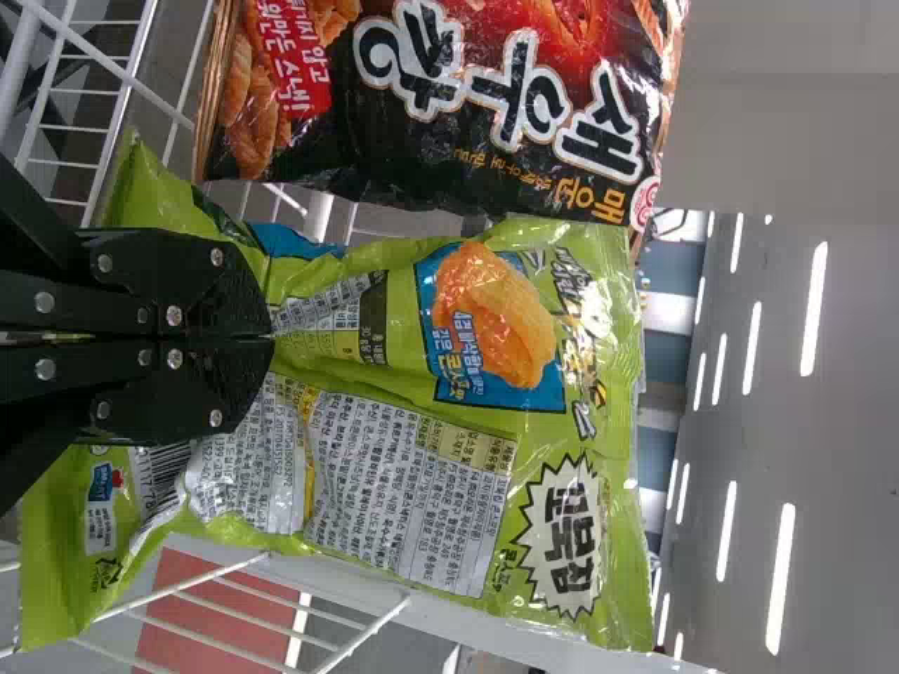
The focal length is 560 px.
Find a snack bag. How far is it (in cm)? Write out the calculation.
Pixel: (464, 106)
Opposite edges: (207, 72), (669, 115)
Span in pixels = √((669 - 207)² + (115 - 72)²) = 464 px
True span ≈ 19.6 cm
Distance = focal length × true span / span in pixels = 560 × 19.6 / 464 = 23.7 cm
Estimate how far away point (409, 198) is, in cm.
23.9
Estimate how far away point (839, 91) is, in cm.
122.6
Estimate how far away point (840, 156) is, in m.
1.43
